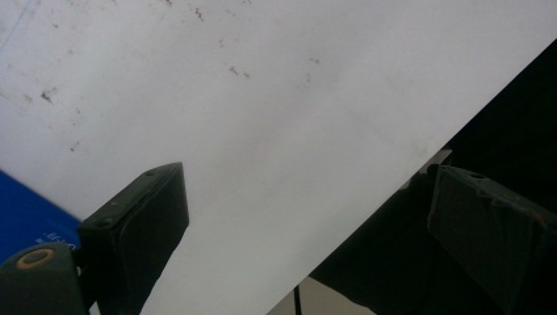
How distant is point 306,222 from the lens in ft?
0.799

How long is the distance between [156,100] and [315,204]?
0.150 metres

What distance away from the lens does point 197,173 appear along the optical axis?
0.232 m

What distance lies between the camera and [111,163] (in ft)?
0.750

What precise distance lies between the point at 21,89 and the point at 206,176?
0.496 feet

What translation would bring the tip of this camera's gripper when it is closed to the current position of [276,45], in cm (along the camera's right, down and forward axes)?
(-1.1, -8.9, 9.3)

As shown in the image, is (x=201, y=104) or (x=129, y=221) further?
(x=201, y=104)

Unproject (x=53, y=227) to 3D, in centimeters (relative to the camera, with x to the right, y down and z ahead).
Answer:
(-17.5, 5.4, 22.0)

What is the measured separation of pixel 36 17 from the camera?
0.199 meters

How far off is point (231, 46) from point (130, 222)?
170 millimetres

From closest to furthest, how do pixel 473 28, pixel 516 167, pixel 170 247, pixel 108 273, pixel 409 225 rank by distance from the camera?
pixel 108 273 < pixel 170 247 < pixel 473 28 < pixel 516 167 < pixel 409 225

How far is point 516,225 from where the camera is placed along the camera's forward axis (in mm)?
64

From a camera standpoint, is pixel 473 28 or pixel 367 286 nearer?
pixel 473 28

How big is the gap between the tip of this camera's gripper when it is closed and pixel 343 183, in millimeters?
129

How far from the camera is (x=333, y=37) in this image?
0.205 m

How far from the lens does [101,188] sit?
23.4 cm

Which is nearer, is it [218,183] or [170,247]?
[170,247]

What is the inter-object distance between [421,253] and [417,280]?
1.31 inches

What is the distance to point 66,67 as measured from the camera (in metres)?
0.208

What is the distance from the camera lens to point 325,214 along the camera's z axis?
0.793ft

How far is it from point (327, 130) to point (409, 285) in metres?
0.255

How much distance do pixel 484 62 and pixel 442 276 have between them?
25.3 centimetres

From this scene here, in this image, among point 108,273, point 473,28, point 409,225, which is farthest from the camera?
point 409,225

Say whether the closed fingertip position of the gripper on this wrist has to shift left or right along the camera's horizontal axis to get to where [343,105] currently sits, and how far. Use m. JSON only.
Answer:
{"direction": "right", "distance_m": 0.040}

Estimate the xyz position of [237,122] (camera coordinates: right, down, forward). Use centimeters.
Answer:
(-3.2, -2.7, 22.1)

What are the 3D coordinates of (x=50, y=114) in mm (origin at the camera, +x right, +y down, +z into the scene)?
(-176, -33, 218)

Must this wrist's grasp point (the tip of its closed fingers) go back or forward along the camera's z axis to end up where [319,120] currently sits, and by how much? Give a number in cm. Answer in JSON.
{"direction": "forward", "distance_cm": 10.7}
